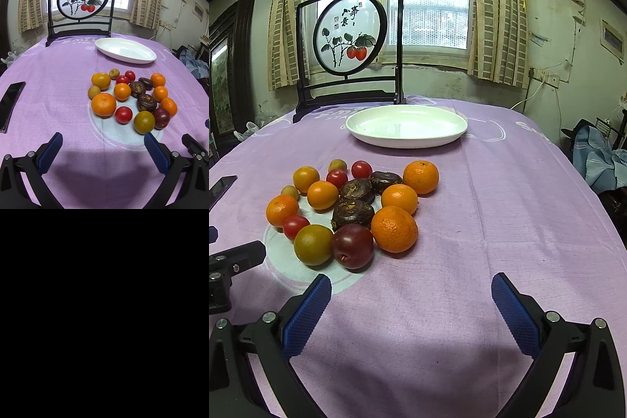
Give the depth of the dark red plum seen at column 353, row 246 relative to the camera. [centimeters] Tell me briefly.
Looks like 15.4 cm.
What depth would a depth sensor at the camera report for the greenish plum seen at column 313, row 244? [centimeters] Tell me briefly.
15.3 cm or so.
Give the depth of the white oval plate seen at column 406, row 126 relative to the camera. [centimeters] Tell me briefly.
Close to 42.9 cm.
Depth of the spot at pixel column 473, row 82 minus depth of the spot at pixel column 349, row 322? [centimeters] Tell me briefly.
83.6 cm more distance.
I want to know how far the spot at pixel column 445, row 209 is from the camera. [centimeters] Tell me briefly.
Estimated at 23.5 cm.
Estimate depth: the spot at pixel column 388, row 195. [centimeters] Tell me briefly.
About 20.6 cm from the camera.
